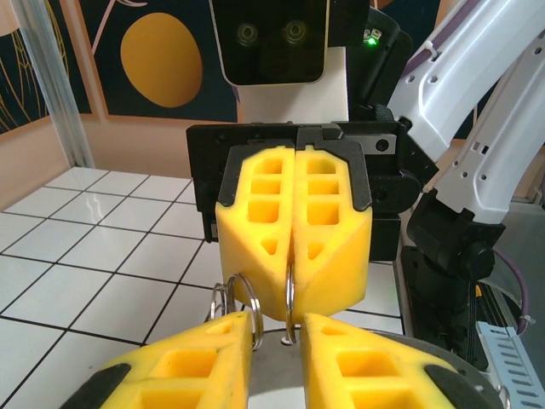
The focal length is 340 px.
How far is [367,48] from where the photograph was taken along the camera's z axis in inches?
7.84

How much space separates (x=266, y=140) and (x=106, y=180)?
2.219ft

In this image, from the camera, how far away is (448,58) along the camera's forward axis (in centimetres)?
24.9

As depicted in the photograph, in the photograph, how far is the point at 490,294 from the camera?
0.455 m

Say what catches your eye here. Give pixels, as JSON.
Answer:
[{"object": "half-hidden keyring", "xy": [290, 298]}]

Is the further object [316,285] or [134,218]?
[134,218]

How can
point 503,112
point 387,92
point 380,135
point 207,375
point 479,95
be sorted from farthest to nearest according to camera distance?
point 503,112, point 479,95, point 387,92, point 380,135, point 207,375

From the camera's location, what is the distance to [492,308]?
17.10 inches

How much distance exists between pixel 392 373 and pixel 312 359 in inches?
0.60

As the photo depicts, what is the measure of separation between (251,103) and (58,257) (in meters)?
0.493

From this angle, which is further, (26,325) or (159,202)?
(159,202)

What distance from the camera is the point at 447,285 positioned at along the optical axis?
0.390 m

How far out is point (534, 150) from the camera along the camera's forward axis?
315mm

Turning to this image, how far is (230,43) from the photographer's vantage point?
0.430ft

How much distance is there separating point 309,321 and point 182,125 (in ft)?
2.370

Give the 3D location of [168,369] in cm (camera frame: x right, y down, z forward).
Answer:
(-2.1, 3.3, 6.7)

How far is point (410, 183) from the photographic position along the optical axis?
0.515 ft

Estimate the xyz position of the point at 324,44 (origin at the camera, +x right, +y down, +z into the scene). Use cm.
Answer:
(2.1, -6.3, 13.1)
